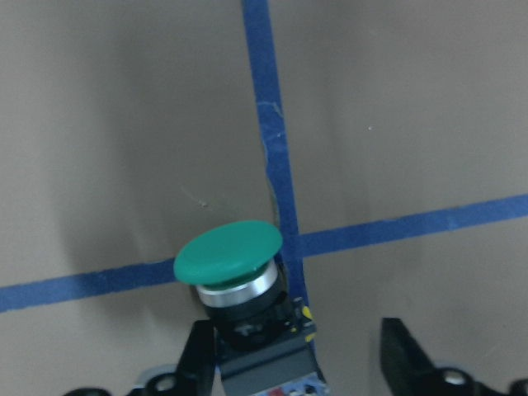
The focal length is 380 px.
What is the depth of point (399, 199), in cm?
16.0
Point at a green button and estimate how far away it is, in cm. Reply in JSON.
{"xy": [232, 252], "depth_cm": 12.3}
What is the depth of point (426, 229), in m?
0.164
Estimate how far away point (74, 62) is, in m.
0.136
